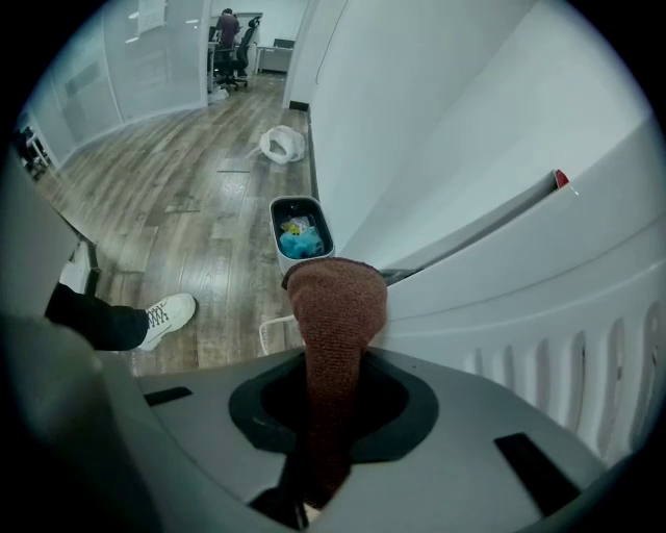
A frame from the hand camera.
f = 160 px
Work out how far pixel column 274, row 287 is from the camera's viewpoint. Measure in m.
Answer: 0.549
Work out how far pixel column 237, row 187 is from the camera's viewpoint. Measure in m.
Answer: 0.656
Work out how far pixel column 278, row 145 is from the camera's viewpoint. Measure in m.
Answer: 0.830
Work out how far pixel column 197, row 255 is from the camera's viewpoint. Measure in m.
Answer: 0.489
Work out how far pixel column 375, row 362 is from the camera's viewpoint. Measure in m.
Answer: 0.077
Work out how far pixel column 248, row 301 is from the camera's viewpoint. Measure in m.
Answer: 0.501
